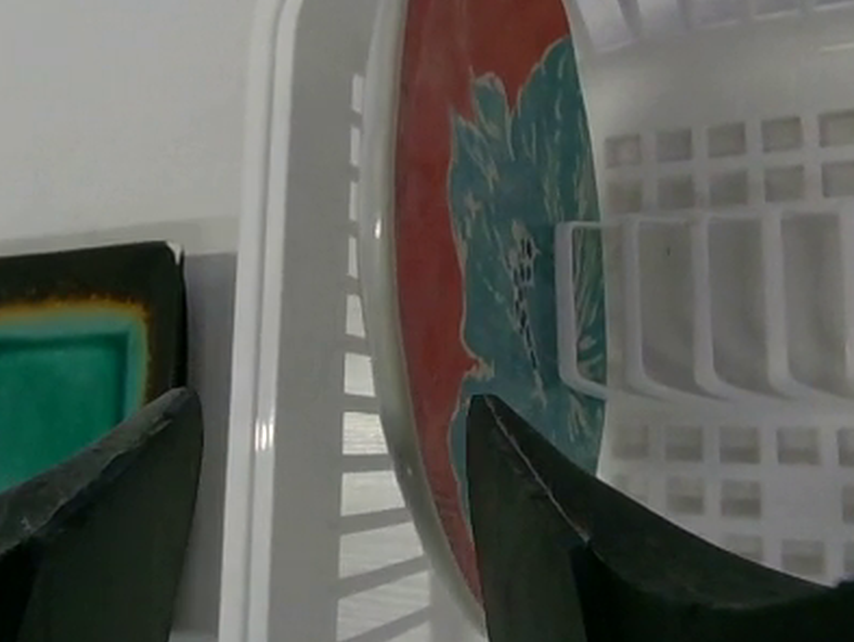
Depth-wise, along the approach, the teal plate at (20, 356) lies in front of the fingers by 19 centimetres.
The lateral correction needed for the teal plate is to the left.
